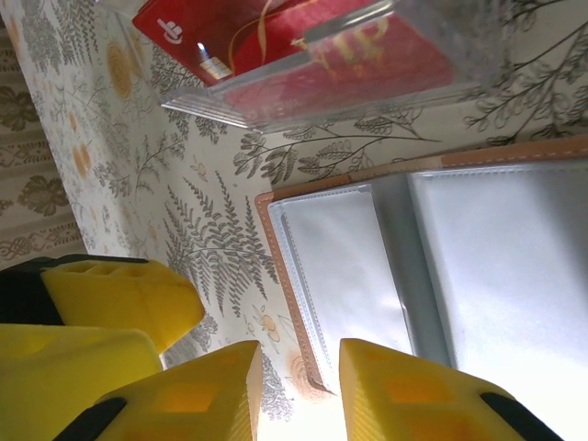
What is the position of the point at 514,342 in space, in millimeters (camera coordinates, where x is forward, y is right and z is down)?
(97, 59, 33)

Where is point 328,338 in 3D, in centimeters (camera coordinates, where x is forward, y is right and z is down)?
(16.0, 1.4, 5.3)

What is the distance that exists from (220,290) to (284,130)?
138 mm

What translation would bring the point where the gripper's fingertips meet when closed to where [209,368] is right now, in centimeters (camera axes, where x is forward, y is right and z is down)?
(-1.9, -1.9, -0.5)

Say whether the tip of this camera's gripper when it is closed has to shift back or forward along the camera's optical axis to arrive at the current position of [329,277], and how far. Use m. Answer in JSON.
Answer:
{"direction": "forward", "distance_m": 0.050}

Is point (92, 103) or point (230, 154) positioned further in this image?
point (92, 103)

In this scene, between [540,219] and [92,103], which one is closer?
[540,219]

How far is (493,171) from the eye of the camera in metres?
0.086

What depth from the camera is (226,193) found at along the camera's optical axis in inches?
8.00

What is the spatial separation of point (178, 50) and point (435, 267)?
109 mm

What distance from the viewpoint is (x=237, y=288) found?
0.230 m

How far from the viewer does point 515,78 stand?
0.088 meters

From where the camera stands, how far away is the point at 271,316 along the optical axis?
209 mm

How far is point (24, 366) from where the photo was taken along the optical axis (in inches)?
3.15

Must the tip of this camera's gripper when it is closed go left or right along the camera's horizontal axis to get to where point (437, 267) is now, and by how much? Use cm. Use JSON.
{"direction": "right", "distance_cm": 4.0}

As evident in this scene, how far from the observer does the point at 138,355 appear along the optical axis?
0.094m

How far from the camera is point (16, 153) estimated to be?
0.562 metres

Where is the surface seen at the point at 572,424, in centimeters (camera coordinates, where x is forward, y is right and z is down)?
(9.8, 7.6, 5.6)

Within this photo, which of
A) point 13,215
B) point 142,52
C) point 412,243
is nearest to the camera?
point 412,243

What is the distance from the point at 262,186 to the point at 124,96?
0.534 feet

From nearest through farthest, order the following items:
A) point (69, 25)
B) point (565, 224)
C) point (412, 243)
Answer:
point (565, 224), point (412, 243), point (69, 25)

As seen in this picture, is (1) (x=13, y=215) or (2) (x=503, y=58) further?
(1) (x=13, y=215)

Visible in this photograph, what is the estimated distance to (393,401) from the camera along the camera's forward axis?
0.062m

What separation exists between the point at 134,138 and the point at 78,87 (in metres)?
0.122

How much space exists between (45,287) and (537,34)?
176 mm

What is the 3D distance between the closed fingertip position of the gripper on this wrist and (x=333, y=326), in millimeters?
62

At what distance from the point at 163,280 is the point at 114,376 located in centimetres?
4.9
